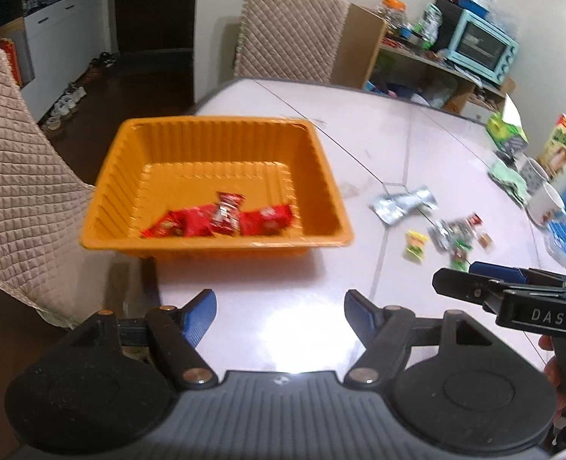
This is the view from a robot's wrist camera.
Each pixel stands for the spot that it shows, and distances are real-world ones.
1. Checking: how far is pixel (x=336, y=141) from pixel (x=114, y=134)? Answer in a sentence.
The actual distance between pixel (x=336, y=141) and pixel (x=114, y=134) is close to 1622 millimetres.
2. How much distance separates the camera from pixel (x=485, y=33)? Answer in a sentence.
From where the picture was taken, pixel (x=485, y=33) is about 864 millimetres away.
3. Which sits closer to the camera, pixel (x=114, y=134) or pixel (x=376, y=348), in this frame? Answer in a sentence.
In the depth comparison of pixel (x=114, y=134) and pixel (x=376, y=348), the closer one is pixel (x=376, y=348).
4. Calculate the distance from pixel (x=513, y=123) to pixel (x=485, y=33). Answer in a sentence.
Measured in 3D, the distance from pixel (x=513, y=123) to pixel (x=485, y=33) is 749 millimetres.
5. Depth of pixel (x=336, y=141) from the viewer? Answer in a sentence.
The range from the camera to pixel (x=336, y=141) is 491 millimetres.
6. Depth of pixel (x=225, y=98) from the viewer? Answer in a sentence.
Pixel (x=225, y=98) appears at a camera distance of 527 millimetres.
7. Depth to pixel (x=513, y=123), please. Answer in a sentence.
From where the picture was taken, pixel (x=513, y=123) is about 612 millimetres away.
